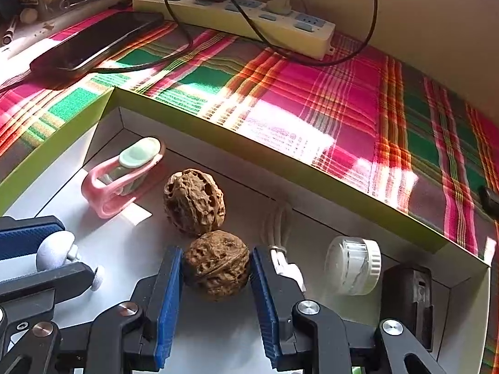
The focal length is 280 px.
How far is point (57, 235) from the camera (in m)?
0.108
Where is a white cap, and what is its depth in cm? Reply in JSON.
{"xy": [352, 260], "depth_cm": 10.7}
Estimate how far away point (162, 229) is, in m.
0.140
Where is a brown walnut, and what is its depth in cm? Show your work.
Location: (193, 198)
Edge pixels: (165, 211), (222, 192)
Size in pixels = √((222 − 165)² + (211 − 192)²) = 60 px
Actual size ≈ 2.7 cm
Depth = focal length × actual size ÷ size in pixels = 280 × 2.7 ÷ 60 = 12.6 cm
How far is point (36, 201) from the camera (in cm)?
13.5
